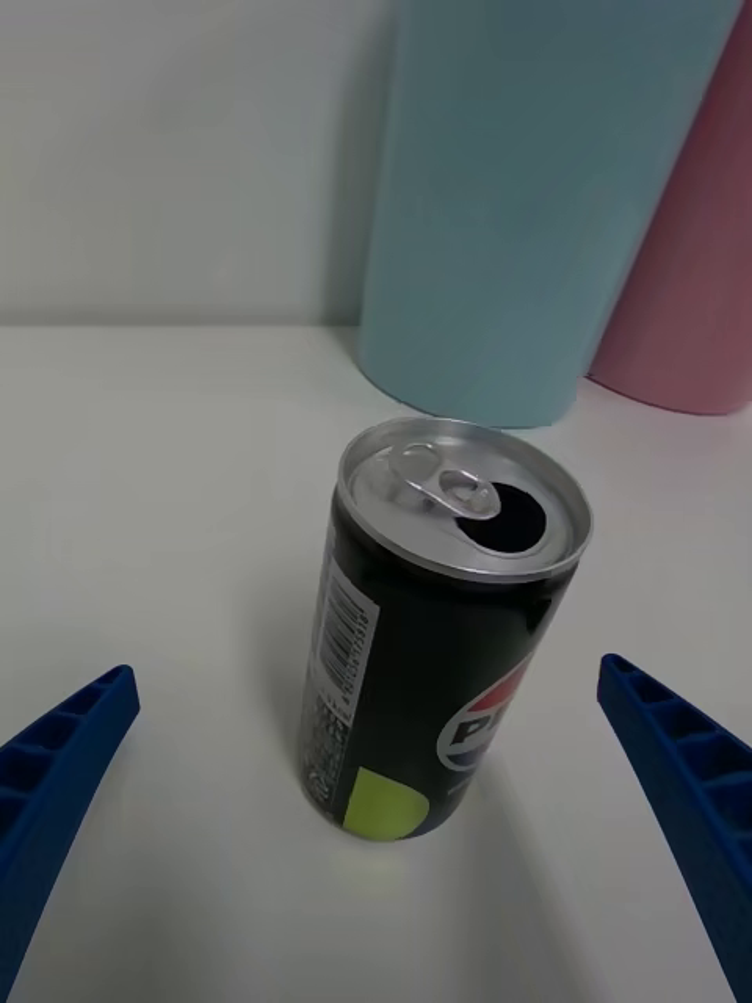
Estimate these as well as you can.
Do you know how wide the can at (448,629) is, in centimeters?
4.7
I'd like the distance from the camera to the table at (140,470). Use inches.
11.2
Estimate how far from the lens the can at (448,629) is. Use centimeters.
11.5
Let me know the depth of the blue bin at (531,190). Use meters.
0.287
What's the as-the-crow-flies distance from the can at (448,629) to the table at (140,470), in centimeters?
21.3
